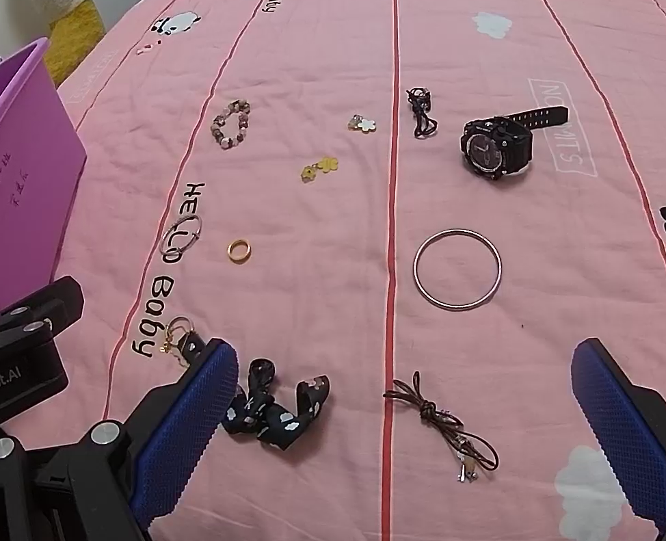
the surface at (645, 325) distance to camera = 262 mm.
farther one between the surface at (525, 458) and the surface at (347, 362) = The surface at (347, 362).
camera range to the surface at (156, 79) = 571 mm.
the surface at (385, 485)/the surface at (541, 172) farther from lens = The surface at (541, 172).
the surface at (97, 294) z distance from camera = 390 mm.
